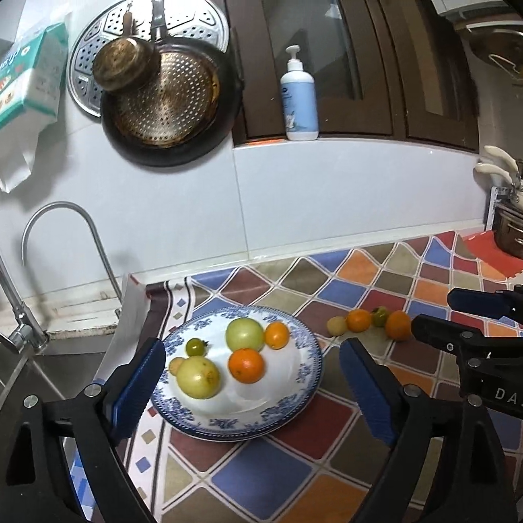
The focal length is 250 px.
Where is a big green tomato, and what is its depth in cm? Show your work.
Position in the image: (244, 334)
Edge pixels: (225, 335), (264, 333)
Size in the image = √((264 − 225)² + (335 − 333)²) = 39 px
Real size ≈ 4.8 cm
Distance from the camera = focal length × real size ÷ size in the image = 250 × 4.8 ÷ 39 = 30.8 cm
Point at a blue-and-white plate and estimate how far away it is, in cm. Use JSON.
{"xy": [295, 402], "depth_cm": 22.8}
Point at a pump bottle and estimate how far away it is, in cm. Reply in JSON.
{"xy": [298, 96], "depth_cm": 33.8}
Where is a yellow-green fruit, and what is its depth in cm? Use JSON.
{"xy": [199, 377], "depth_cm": 23.8}
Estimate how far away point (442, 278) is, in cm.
38.7
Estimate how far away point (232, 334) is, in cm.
29.3
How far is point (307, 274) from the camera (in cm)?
44.8
